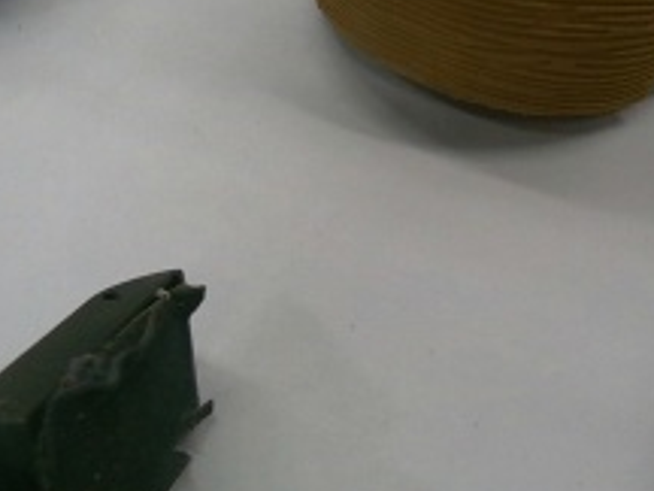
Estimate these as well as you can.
(1) Which one is closer to the lens, pixel (231,131) or pixel (446,274), in this image?
Solution: pixel (446,274)
(2) Checking: how far is pixel (328,365) from my camera right now? Measure in centimeters.
Solution: 10.5
(3) From this vantage point, how far off is pixel (607,480)? Measure in centimeters.
Solution: 9.0
(4) How far into the scene is pixel (522,331), counting from the camera? Measure in centimeters.
Solution: 10.4
(5) Check whether the distance from the camera to pixel (482,198) is below 20 cm.
Solution: Yep.
